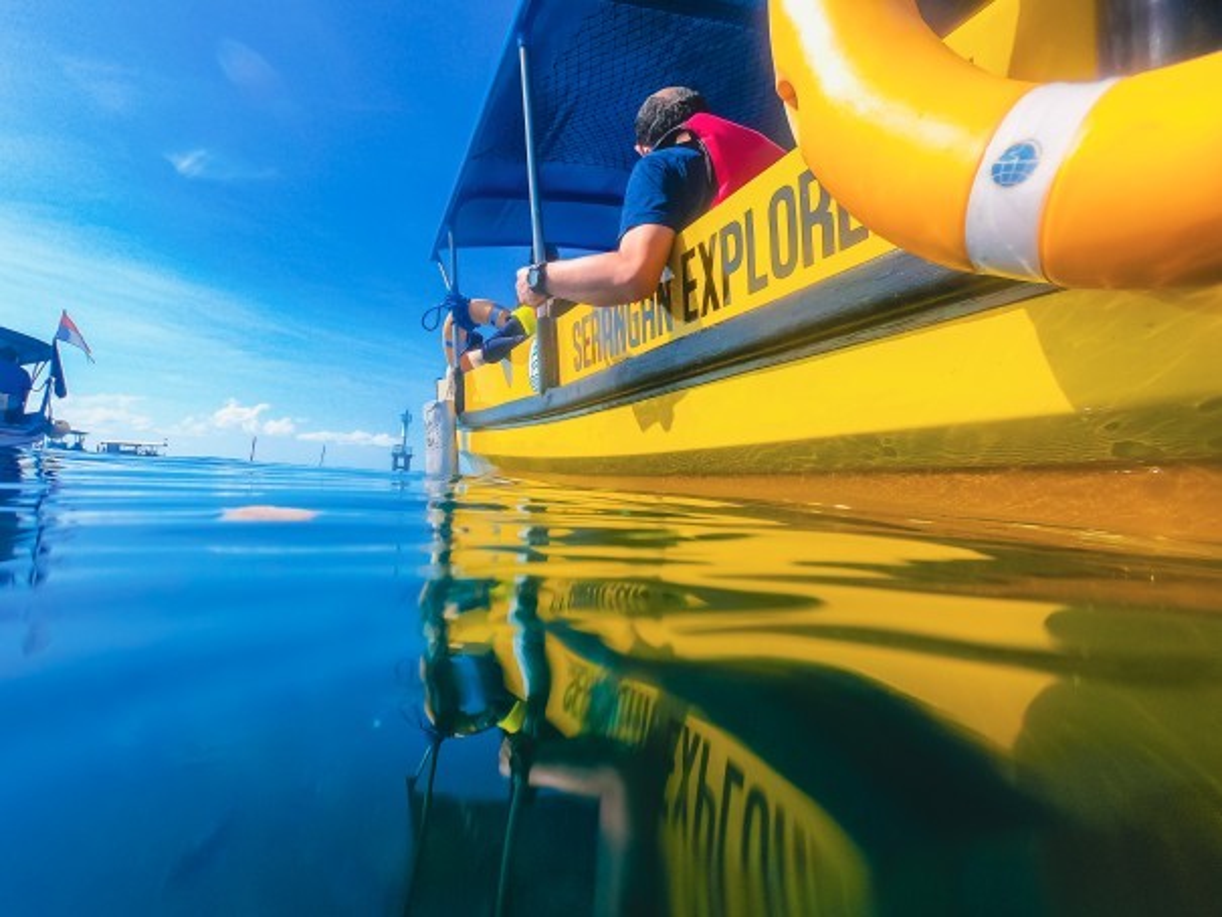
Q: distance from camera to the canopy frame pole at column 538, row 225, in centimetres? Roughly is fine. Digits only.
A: 276
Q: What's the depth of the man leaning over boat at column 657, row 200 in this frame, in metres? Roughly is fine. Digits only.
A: 1.95
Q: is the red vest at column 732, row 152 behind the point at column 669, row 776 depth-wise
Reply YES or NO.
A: YES.
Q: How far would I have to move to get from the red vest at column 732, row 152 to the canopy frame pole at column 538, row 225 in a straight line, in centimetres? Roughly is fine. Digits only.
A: 94
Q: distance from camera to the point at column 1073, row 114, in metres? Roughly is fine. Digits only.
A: 1.01
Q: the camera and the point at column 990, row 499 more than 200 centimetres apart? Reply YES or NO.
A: NO.
